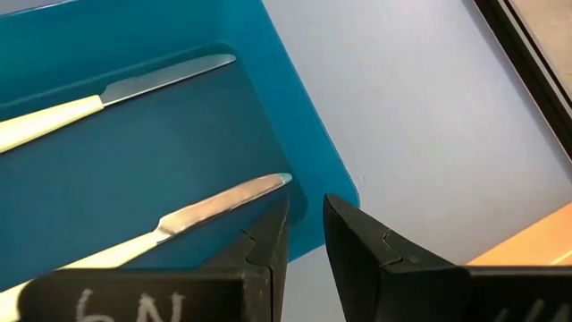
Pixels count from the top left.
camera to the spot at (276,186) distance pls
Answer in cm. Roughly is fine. About 23 centimetres from the camera.
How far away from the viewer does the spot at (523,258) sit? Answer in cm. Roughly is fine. Roughly 25 centimetres from the viewpoint.
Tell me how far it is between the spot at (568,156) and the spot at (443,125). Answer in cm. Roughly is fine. 15 centimetres
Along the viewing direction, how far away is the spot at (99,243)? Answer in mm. The depth is 200 millimetres.
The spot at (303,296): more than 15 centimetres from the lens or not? yes
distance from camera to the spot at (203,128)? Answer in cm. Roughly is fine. The depth is 23 centimetres.
